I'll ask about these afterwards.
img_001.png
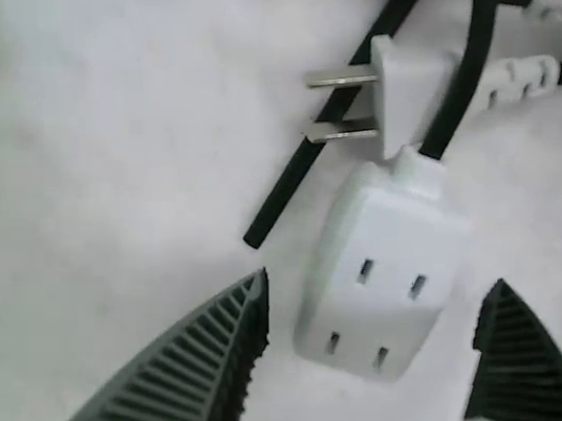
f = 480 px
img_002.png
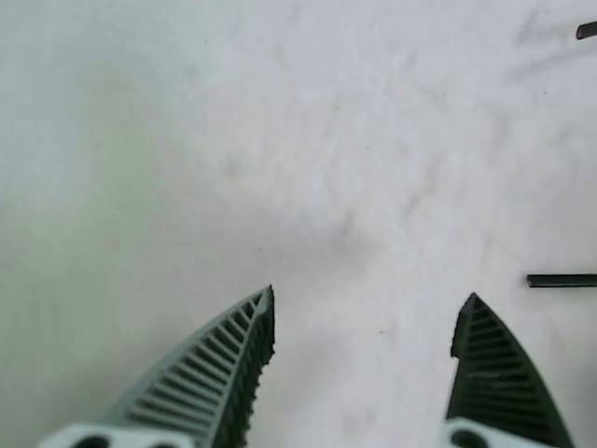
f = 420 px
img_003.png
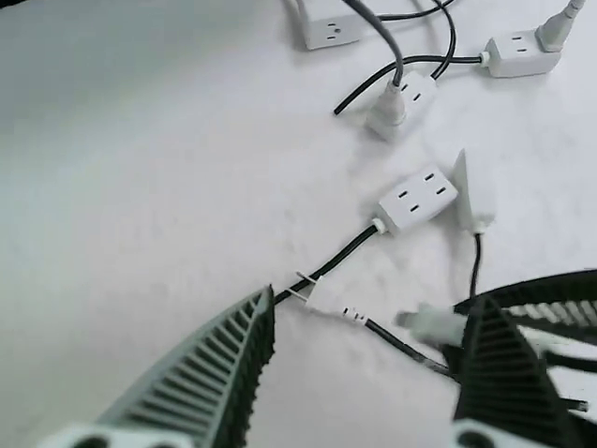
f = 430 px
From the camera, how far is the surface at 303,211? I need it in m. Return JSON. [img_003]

{"value_m": 0.27}

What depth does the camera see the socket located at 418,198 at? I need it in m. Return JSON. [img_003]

{"value_m": 0.26}

